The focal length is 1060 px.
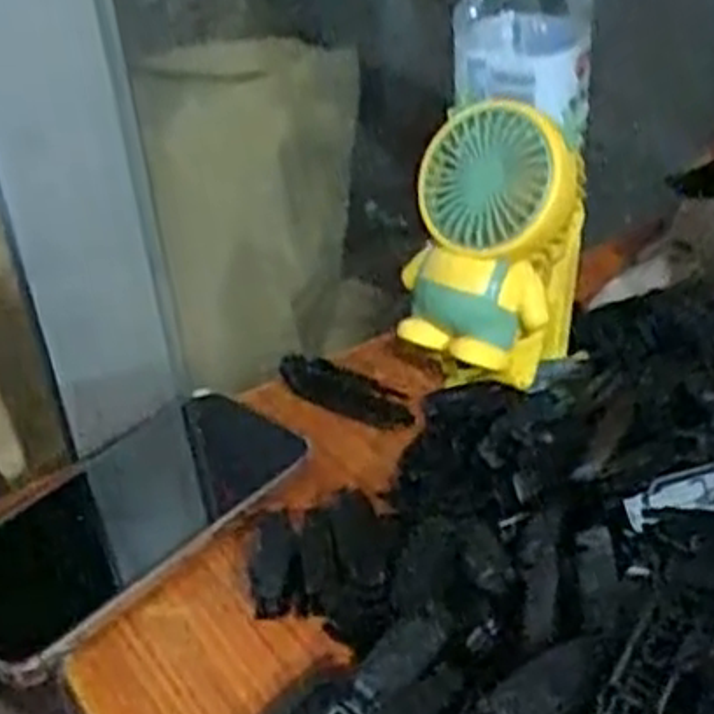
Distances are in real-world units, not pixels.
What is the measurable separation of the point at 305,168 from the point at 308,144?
0.98 inches

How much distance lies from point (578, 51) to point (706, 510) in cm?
26.4

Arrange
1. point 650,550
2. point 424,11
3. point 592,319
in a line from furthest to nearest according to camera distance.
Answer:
point 424,11, point 592,319, point 650,550

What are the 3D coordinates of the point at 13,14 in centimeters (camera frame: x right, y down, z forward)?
(-16.4, -16.3, 51.4)

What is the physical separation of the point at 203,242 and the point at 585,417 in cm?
50.9

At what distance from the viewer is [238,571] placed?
439mm

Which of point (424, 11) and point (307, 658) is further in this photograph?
point (424, 11)

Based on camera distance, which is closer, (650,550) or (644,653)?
(644,653)

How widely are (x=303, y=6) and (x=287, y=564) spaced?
516 mm

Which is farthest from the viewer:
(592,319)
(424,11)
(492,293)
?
(424,11)

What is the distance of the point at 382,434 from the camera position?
1.688ft

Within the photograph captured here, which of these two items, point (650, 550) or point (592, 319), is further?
point (592, 319)

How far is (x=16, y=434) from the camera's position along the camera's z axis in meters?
0.663

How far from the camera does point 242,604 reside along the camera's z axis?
16.77 inches

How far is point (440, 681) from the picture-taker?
0.343 metres

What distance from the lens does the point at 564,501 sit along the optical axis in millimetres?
406

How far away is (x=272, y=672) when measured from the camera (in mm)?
399

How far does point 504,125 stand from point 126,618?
252 mm

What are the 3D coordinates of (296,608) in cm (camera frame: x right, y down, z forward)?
(-2.4, 10.0, 41.9)

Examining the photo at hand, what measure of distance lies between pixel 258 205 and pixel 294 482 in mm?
446

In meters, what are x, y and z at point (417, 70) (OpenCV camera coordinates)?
(0.054, -0.256, 0.963)

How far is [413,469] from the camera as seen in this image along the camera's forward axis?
0.466 m

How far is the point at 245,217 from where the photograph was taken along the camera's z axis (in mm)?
893
